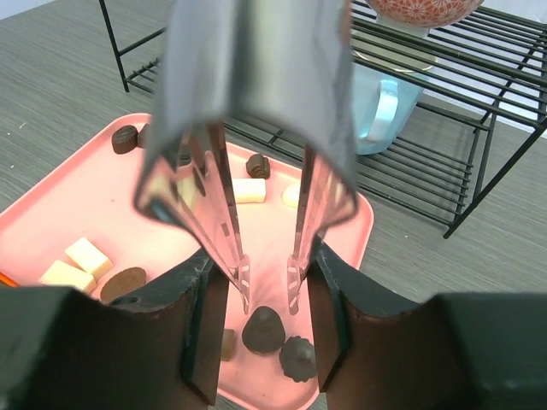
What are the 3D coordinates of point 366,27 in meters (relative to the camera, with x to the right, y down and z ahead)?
(0.067, -0.129, 0.242)

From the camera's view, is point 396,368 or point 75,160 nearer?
point 396,368

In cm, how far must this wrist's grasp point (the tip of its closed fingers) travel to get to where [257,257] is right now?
15.3

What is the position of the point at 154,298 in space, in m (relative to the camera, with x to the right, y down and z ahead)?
(-0.028, 0.022, 0.077)

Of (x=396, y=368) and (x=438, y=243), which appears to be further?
(x=438, y=243)

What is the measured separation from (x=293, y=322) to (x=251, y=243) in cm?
8.1

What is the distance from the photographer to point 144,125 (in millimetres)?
372

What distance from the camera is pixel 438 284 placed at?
299 millimetres

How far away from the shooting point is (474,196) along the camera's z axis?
0.301 meters

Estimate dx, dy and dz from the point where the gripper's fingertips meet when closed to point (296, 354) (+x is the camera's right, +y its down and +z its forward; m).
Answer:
(0.018, 0.087, 0.085)

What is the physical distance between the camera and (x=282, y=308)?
0.272m

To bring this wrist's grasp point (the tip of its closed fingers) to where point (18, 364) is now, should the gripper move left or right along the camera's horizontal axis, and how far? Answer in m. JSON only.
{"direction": "left", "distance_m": 0.021}

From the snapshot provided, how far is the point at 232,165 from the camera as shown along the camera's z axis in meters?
0.362

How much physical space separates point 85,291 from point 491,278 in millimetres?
351

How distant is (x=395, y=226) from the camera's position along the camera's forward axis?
13.15 inches

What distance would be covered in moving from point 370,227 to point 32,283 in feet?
0.963

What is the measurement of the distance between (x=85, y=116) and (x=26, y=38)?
0.222m

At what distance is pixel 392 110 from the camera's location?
0.273 metres

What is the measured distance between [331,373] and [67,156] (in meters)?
0.372

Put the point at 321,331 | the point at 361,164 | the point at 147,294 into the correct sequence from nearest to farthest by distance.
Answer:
1. the point at 147,294
2. the point at 321,331
3. the point at 361,164

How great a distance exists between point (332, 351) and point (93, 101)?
445 mm

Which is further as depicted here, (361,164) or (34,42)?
(34,42)

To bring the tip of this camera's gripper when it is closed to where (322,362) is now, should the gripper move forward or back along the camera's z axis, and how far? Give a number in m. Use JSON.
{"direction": "back", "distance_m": 0.048}

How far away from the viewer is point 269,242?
1.016 ft

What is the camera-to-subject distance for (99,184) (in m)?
0.334

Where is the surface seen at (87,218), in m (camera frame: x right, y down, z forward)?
(-0.174, 0.013, 0.309)

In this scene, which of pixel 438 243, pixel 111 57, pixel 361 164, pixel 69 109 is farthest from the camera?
pixel 111 57
